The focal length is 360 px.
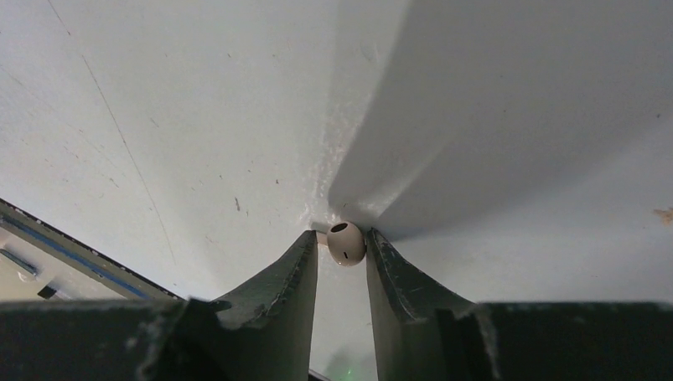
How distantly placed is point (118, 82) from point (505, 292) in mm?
178

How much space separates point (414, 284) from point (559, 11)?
0.214ft

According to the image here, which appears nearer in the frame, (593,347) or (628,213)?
(593,347)

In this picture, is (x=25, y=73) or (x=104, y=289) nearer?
(x=25, y=73)

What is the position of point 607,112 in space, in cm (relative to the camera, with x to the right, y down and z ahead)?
(6.0, -1.7, 7.8)

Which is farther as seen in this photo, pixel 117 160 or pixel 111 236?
pixel 111 236

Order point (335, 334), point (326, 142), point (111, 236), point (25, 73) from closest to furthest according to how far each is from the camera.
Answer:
point (326, 142)
point (25, 73)
point (335, 334)
point (111, 236)

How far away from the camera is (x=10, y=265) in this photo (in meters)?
0.748

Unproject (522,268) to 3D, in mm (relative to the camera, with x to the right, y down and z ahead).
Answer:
(65, 27, 124)

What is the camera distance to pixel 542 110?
84 mm

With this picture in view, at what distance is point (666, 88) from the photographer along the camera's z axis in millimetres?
70

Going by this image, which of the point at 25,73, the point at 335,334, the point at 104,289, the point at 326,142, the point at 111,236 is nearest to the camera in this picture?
the point at 326,142

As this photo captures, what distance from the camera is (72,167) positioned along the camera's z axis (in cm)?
24.2

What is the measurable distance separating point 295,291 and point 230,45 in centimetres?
7.7

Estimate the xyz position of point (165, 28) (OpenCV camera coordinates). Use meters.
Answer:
(-0.056, -0.053, 0.118)

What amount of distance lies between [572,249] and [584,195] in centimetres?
2.3

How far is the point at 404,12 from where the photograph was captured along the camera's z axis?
0.271 ft

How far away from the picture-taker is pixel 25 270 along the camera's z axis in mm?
734

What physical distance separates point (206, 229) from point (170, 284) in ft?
0.554

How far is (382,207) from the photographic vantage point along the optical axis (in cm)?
13.4

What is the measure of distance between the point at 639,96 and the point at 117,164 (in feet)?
0.766

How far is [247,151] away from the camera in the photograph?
0.146 metres

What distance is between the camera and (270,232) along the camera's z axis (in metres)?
0.186
